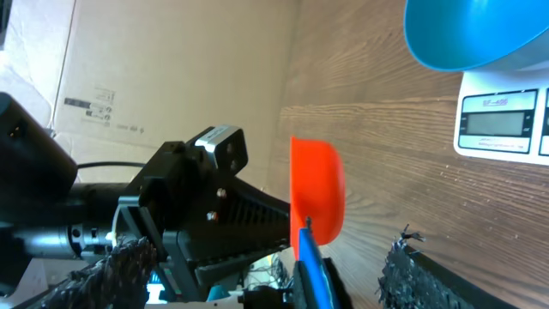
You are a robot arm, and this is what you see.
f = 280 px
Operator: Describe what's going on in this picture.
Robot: A black robot arm reaches in from the left beside an orange-red object, over a brown wood-grain surface. A blue bowl sits on a white digital scale at the upper right, and cardboard is visible on the left. Dark gripper parts with frayed-looking surfaces show along the bottom edge.
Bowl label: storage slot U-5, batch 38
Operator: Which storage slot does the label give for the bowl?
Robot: The label gives storage slot U-5.
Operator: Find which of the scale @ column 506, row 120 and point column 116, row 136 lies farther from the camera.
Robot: point column 116, row 136
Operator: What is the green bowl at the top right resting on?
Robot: The bowl is blue; it's on a scale.
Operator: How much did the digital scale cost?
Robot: I can't tell its price from the photo.
